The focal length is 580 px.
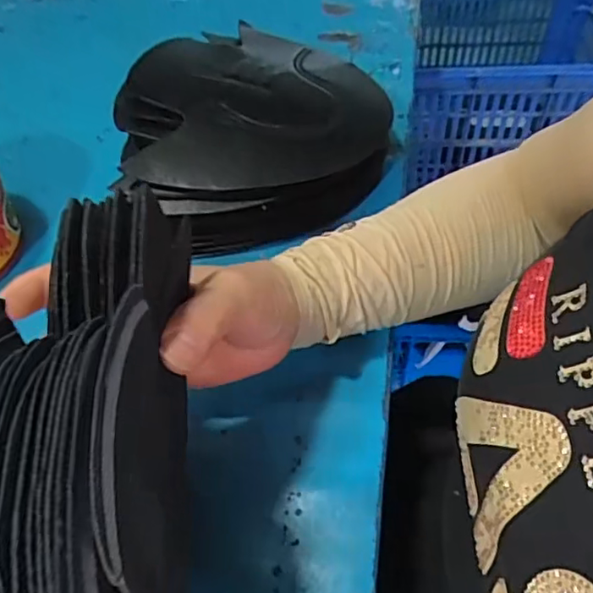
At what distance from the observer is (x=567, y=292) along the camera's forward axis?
0.220 m

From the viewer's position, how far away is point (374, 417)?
34.3 cm

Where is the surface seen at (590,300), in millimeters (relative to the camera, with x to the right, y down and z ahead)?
(105, 2, 210)

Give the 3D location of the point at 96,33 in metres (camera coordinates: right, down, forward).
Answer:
(-0.216, -0.283, 0.619)

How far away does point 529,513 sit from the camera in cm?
20.4

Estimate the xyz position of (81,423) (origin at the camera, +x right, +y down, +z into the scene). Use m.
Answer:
(-0.055, 0.032, 0.148)

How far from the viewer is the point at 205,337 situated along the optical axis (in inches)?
9.40

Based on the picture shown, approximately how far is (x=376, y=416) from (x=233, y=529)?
103mm

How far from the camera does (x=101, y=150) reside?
521 mm

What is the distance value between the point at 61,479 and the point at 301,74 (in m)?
0.372

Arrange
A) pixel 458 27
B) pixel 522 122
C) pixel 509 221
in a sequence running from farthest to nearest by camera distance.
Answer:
pixel 458 27, pixel 522 122, pixel 509 221

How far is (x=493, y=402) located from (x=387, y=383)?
127mm

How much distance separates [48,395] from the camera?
150 millimetres

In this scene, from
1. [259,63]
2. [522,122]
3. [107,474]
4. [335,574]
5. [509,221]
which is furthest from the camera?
[522,122]

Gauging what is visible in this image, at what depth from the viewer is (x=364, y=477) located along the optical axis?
12.78 inches

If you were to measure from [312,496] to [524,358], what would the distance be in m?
0.151

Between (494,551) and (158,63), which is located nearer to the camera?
(494,551)

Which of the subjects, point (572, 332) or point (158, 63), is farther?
point (158, 63)

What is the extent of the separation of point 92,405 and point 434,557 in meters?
0.299

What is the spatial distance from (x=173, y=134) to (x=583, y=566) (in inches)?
13.72

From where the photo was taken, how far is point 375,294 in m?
0.333

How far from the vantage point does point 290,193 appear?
0.395 m

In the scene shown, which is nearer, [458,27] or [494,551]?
[494,551]
